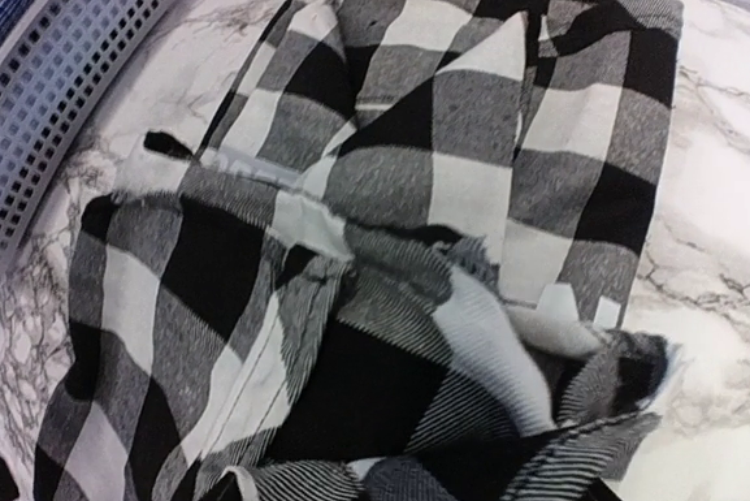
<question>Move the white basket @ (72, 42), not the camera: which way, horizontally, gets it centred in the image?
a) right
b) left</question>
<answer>a)</answer>
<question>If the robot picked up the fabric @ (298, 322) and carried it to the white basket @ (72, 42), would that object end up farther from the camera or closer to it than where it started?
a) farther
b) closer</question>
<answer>a)</answer>
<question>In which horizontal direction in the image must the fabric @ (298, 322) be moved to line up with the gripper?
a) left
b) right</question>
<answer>b)</answer>
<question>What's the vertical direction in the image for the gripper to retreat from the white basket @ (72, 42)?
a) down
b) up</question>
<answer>a)</answer>
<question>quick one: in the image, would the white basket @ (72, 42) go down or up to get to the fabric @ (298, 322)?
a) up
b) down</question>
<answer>b)</answer>
